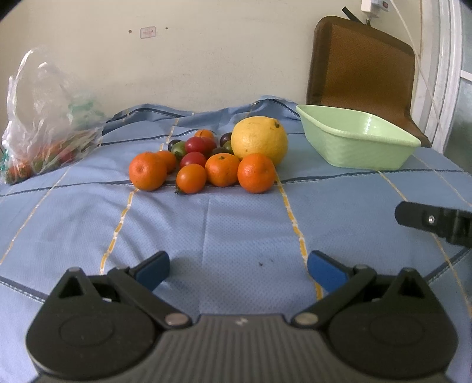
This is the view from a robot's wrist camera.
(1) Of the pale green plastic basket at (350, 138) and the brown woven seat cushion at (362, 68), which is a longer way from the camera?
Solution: brown woven seat cushion
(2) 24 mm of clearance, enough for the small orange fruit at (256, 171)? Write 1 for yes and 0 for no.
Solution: 0
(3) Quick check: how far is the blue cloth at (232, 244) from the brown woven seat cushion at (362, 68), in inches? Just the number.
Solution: 20.0
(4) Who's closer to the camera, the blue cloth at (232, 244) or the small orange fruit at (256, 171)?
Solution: blue cloth
